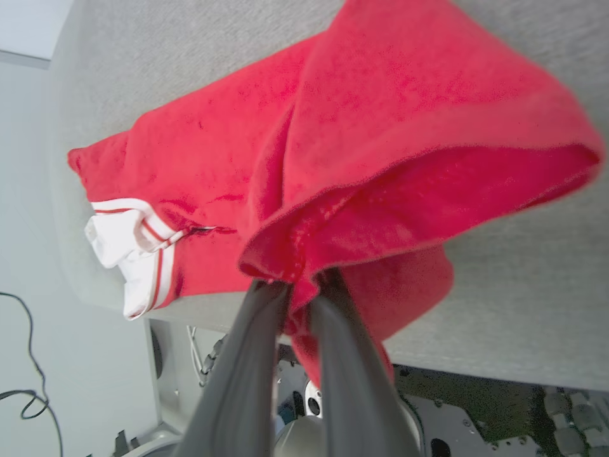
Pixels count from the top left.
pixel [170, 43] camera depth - 9.6 inches.
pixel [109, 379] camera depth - 35.7 inches.
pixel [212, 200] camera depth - 8.8 inches.
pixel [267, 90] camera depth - 6.9 inches.
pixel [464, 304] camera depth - 5.7 inches.
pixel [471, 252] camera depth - 5.4 inches.
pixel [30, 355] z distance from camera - 30.0 inches.
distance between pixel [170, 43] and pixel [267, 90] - 5.3 inches.
